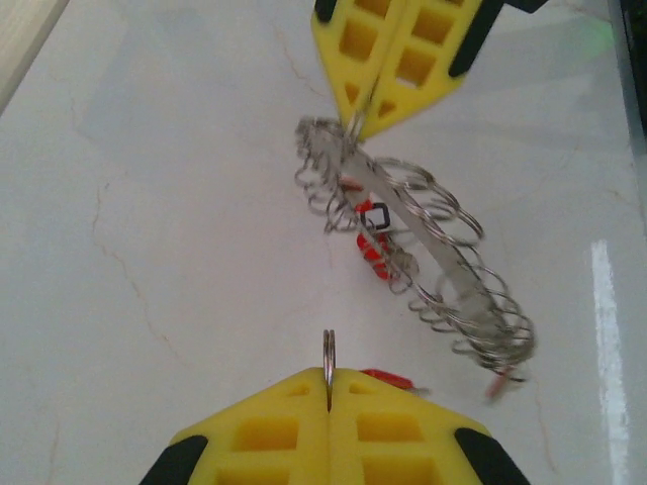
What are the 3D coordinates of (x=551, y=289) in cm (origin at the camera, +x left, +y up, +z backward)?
(-15.5, -3.2, -26.9)

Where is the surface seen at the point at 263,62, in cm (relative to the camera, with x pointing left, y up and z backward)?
(6.7, 19.9, -43.8)

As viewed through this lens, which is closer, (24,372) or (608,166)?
(608,166)

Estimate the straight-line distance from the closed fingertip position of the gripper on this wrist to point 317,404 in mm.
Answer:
20

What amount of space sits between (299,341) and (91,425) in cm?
18.0

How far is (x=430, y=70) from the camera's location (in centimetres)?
12.4

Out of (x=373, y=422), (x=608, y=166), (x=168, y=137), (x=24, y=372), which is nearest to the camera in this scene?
(x=373, y=422)

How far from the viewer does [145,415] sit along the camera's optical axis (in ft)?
0.991

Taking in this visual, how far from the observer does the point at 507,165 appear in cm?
31.5

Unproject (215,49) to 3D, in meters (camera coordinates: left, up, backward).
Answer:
(0.129, 0.229, -0.469)

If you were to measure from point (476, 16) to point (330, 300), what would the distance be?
224 millimetres

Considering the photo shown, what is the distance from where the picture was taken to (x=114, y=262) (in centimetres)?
37.2

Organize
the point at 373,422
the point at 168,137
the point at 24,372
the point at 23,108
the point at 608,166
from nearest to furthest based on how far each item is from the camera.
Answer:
the point at 373,422 → the point at 608,166 → the point at 24,372 → the point at 168,137 → the point at 23,108

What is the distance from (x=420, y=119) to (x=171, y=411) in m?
0.316

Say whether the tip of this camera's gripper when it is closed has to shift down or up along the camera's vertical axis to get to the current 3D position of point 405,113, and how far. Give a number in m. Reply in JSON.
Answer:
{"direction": "up", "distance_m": 0.076}

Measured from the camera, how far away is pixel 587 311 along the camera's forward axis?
258 millimetres

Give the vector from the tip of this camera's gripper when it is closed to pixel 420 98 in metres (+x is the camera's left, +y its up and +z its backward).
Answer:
(-0.029, 0.080, -0.032)

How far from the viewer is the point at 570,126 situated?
1.035 feet

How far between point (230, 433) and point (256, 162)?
13.28 inches

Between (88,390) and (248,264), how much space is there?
166 millimetres

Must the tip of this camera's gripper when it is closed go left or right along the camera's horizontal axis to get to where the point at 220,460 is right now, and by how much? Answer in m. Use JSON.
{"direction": "left", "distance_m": 0.017}

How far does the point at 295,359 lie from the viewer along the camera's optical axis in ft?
0.958

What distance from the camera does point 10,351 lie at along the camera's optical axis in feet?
1.177

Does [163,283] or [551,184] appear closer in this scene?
[551,184]

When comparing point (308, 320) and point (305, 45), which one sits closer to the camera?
point (308, 320)

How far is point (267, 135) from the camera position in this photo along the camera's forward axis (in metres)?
0.391

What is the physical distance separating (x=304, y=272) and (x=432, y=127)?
0.552ft
